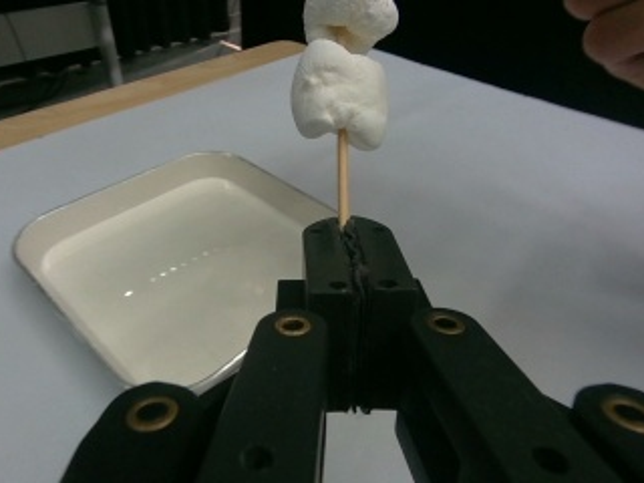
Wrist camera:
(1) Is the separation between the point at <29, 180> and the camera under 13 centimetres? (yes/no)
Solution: No.
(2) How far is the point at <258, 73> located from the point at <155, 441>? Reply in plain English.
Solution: Going straight from the point at <258, 73> to the point at <155, 441> covers 47.2 centimetres.
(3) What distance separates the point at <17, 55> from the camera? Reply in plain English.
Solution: The z-distance from the camera to the point at <17, 55> is 137.3 centimetres.
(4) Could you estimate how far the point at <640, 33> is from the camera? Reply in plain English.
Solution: The camera is separated from the point at <640, 33> by 14.5 centimetres.
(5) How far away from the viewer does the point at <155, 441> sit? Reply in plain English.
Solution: The point at <155, 441> appears at a camera distance of 5.2 centimetres.
